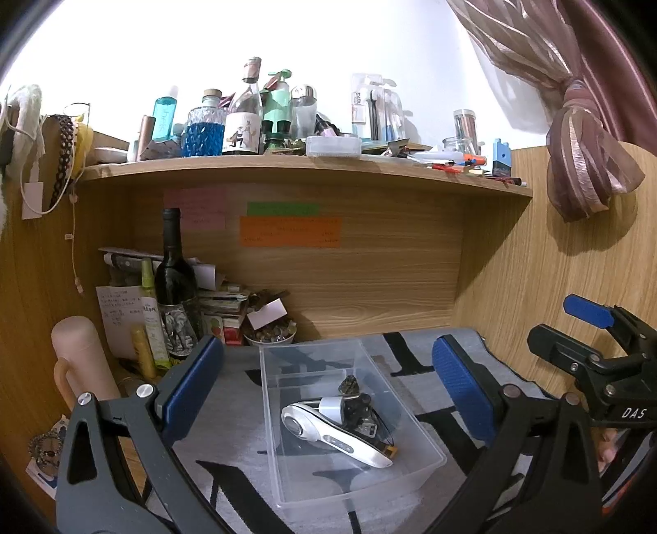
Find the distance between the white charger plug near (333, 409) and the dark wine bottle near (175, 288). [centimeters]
27.2 centimeters.
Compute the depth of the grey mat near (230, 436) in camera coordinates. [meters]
0.258 meters.
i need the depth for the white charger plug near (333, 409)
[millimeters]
287 millimeters.
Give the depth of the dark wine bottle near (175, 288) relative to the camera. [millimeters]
310 millimeters.
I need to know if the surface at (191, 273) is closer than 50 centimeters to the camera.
Yes.
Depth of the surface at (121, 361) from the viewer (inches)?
13.4 inches.
